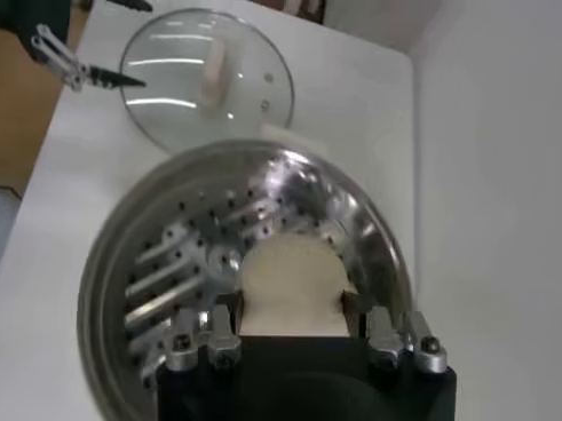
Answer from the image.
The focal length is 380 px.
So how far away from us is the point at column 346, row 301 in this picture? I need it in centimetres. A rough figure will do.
22 cm
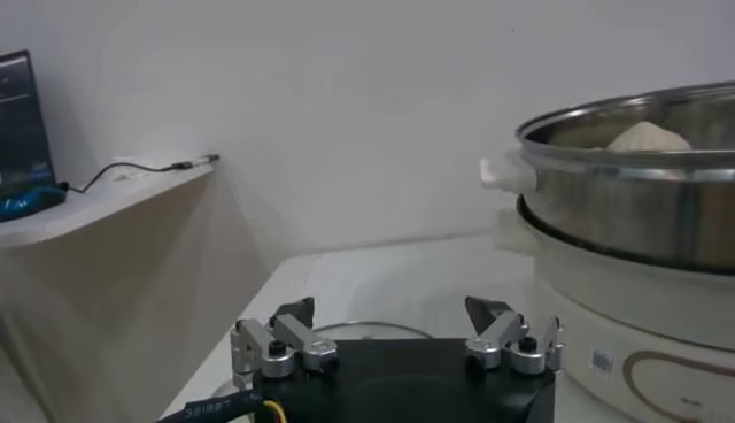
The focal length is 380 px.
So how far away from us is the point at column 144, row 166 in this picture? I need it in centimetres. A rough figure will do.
67 cm
